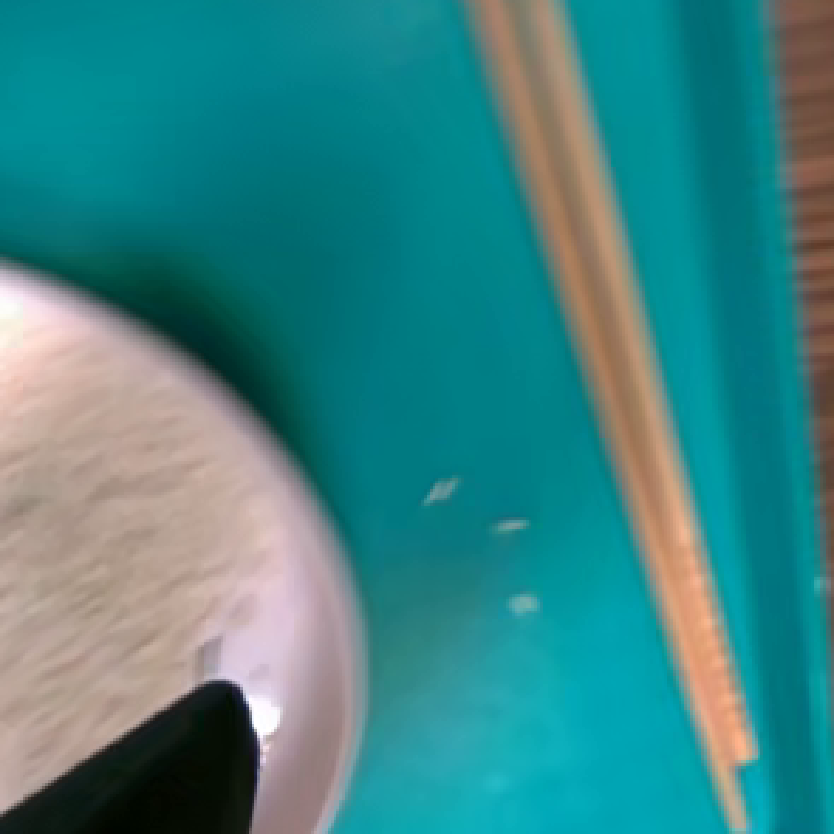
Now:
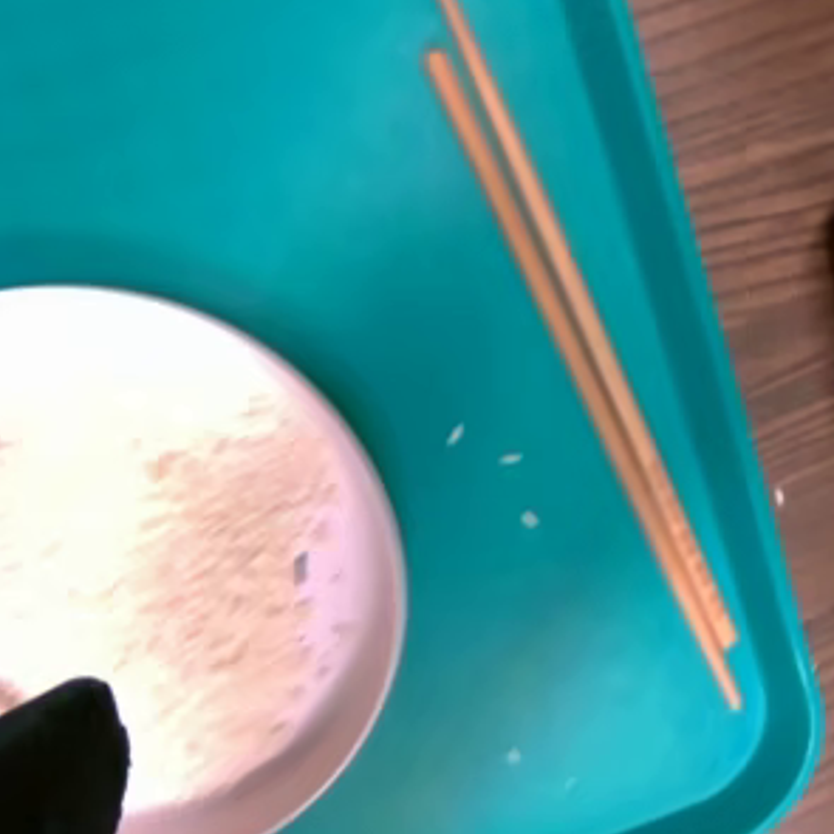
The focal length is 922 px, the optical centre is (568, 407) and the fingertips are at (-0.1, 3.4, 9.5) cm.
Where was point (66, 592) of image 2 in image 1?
out of view
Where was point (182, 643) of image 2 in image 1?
[24, 761]
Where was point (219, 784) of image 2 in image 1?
out of view
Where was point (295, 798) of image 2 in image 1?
out of view
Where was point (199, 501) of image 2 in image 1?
[65, 568]
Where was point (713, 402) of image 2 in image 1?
[776, 475]
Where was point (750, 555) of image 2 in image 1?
[788, 660]
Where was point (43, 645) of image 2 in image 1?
out of view
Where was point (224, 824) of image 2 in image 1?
out of view
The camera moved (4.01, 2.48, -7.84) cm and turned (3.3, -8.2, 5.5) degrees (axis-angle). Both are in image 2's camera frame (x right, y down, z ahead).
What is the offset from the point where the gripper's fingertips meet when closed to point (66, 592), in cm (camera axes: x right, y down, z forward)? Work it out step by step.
Match in image 1: out of view, so can't triangulate
Depth by eye ≈ 28.0 cm
Right of the camera ≈ -15.4 cm
Down from the camera ≈ 5.7 cm
From the fingertips = (right, down, depth) - fingertips = (-15.4, 5.7, 28.0) - (-0.1, 3.4, 9.5) = (-15.3, 2.3, 18.5) cm
Would closing now pinch that exact spot? no
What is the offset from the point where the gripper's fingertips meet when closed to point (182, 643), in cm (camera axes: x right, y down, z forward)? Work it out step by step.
Match in image 1: (24, 761)
Lens distortion: small
Corrected for the turn = (24, 761) rotated by (-3.3, 8.2, -5.5) degrees = (214, 840)
Shift in y = 840 - 643 = 197 px
Pixels from centre = 840 - 407 = 433 px
Depth = (focal length · move down - pixels from centre · move ahead) / shift = (922 · 2.48 - 433 · (-7.84)) / 197 = (2286.56 - (-3394.72)) / 197 = 5681.28 / 197 = 28.8 cm
Right of the camera = (x - centre x) · depth / focal length = (182 - 568) · 28.8 / 922 = -12.1 cm
Down from the camera = (y - centre y) · depth / focal length = (643 - 407) · 28.8 / 922 = 7.4 cm
From the fingertips = (right, down, depth) - fingertips = (-12.1, 7.4, 28.8) - (-0.1, 3.4, 9.5) = (-12.0, 4.0, 19.3) cm
Would closing now pinch that exact spot? no
